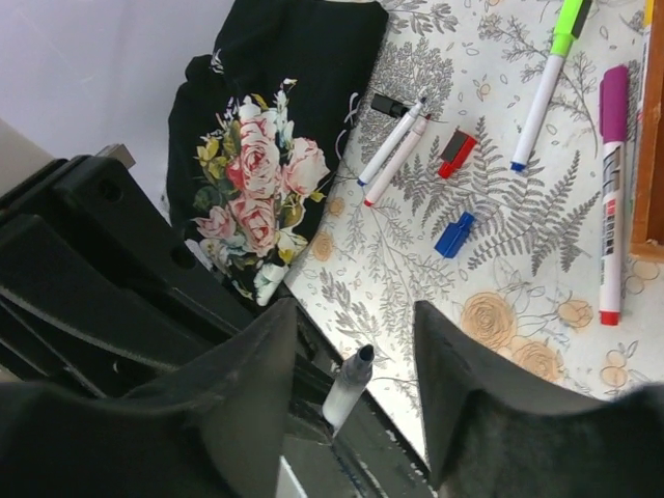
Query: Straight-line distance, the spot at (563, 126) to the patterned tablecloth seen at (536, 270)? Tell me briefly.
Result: About 0.089 m.
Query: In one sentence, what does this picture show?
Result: It shows a gripper's view of markers, loose caps and a black floral cloth item on a botanical-patterned surface.
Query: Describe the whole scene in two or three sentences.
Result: Several markers and loose marker caps are scattered on a pale surface printed with ferns and flowers. A black cloth item with a floral print lies nearby, and the edge of a brown box-like object shows at the right. Dark gripper parts fill much of the lower part of the view.
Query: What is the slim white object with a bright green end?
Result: A marker pen
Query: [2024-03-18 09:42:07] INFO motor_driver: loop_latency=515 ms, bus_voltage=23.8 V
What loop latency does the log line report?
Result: The log line reports a loop latency of 515 ms.
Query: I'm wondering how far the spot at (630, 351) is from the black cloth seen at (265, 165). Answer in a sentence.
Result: They're about 0.333 m apart.
